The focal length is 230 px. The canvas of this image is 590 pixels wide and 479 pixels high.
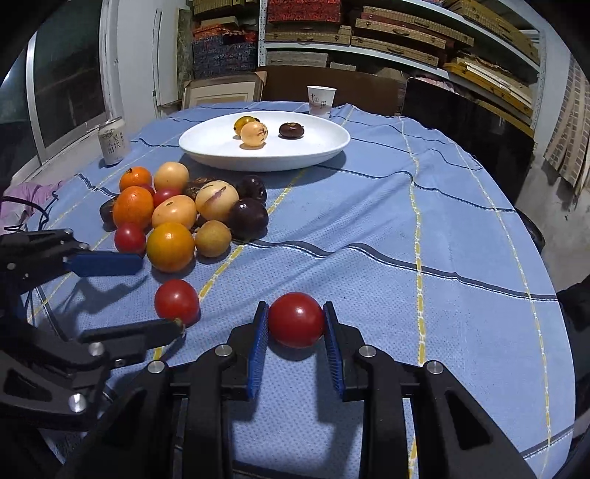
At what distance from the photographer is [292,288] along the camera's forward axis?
15.0 centimetres

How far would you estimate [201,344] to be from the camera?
119 mm

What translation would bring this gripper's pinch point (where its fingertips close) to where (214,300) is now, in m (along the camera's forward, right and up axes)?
(0.013, -0.056, 0.004)

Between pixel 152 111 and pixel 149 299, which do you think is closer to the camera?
pixel 149 299

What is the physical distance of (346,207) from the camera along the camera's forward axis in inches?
8.68

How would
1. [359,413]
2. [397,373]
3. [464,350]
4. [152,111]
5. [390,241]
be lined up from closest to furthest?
[397,373], [359,413], [464,350], [390,241], [152,111]

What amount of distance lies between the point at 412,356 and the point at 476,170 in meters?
0.450

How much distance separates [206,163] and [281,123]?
0.712 ft

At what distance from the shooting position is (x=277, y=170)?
248 mm

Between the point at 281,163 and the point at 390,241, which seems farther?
the point at 281,163

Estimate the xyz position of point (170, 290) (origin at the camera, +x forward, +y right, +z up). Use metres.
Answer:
(0.120, -0.075, -0.023)

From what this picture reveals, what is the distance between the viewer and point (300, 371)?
0.374 feet

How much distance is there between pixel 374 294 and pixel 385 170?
0.728ft

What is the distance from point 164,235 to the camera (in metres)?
0.140

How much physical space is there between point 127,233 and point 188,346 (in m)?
0.108

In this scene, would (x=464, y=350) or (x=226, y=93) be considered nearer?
(x=464, y=350)

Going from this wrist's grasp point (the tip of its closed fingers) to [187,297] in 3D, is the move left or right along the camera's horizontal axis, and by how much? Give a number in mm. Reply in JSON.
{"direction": "left", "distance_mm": 66}

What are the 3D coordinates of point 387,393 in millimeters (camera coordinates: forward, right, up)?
(57, 28, -44)

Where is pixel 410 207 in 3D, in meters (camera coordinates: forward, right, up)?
(0.233, 0.130, 0.050)

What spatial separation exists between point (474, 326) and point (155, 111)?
6.025 feet

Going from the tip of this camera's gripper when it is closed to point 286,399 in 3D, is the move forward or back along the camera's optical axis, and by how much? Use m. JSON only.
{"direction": "back", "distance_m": 0.028}

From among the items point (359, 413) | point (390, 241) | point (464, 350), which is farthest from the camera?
point (390, 241)

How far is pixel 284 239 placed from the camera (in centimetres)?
18.9

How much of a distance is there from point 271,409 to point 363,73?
4.877 ft

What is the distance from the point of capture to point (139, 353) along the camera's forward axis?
2.99 inches

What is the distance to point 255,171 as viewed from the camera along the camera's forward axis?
0.244 metres

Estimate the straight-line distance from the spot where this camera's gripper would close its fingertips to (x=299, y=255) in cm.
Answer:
5.5
